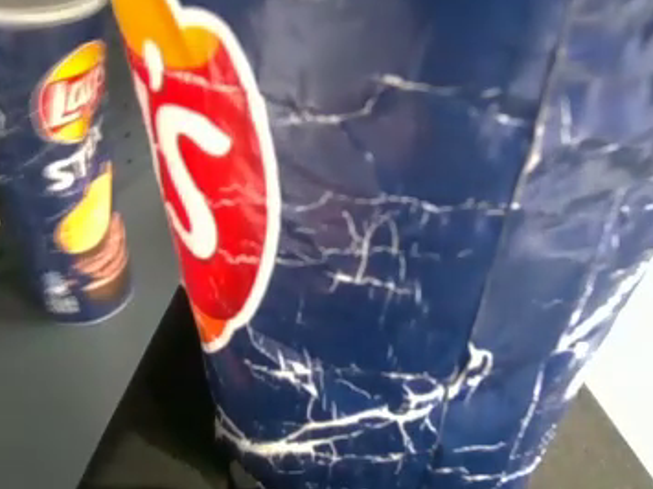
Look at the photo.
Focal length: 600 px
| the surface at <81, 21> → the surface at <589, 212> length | 10 in |
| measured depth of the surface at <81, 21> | 10 in |
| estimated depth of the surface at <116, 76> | 17 in |
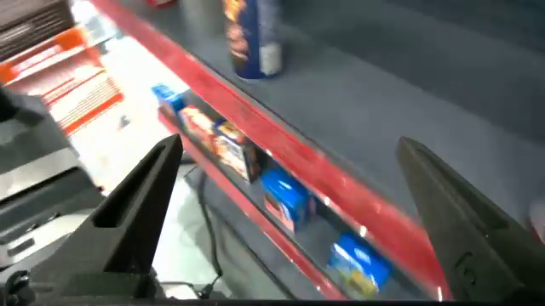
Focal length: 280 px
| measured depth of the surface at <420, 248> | 10 in |
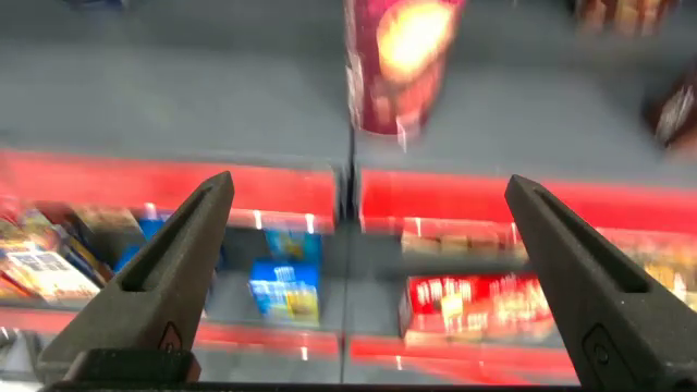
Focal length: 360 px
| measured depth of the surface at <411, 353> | 21 in |
